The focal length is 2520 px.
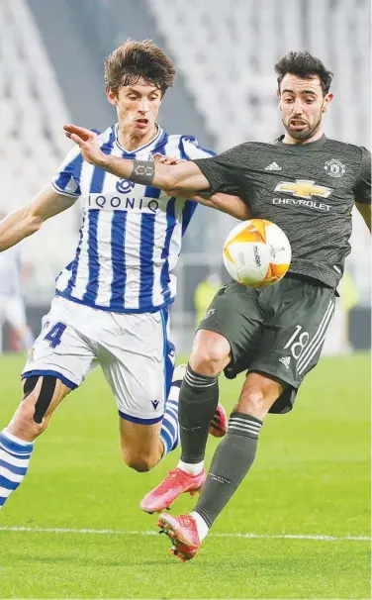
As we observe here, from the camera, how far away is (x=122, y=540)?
1423 cm

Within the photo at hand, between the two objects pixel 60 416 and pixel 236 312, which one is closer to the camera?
pixel 236 312

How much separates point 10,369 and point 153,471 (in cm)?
1902

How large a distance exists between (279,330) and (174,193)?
3.29ft

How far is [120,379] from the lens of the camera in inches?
548

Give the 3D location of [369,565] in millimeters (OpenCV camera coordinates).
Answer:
(906, 1311, 12422)

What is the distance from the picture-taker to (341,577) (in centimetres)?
1155

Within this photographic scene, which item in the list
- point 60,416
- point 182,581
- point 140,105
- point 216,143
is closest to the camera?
point 182,581

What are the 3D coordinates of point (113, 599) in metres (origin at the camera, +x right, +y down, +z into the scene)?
(-0.29, 1.20, 10.06)

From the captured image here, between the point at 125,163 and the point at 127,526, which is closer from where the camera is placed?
the point at 125,163

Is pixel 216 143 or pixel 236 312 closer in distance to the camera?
pixel 236 312

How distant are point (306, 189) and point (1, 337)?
42382 mm

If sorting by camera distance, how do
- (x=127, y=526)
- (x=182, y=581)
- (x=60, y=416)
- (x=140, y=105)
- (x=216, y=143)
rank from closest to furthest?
1. (x=182, y=581)
2. (x=140, y=105)
3. (x=127, y=526)
4. (x=60, y=416)
5. (x=216, y=143)

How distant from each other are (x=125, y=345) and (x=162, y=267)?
469mm

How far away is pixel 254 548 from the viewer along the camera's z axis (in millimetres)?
13742

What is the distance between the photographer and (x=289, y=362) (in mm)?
12000

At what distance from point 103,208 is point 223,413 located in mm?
1986

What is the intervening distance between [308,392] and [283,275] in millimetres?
23116

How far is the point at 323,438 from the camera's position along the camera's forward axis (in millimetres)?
25656

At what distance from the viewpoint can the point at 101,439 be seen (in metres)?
25.2

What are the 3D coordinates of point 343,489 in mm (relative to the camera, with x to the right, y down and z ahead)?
(1205, 1446, 19219)

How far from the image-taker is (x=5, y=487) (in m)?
12.5

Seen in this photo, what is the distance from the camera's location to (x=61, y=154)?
2872 inches
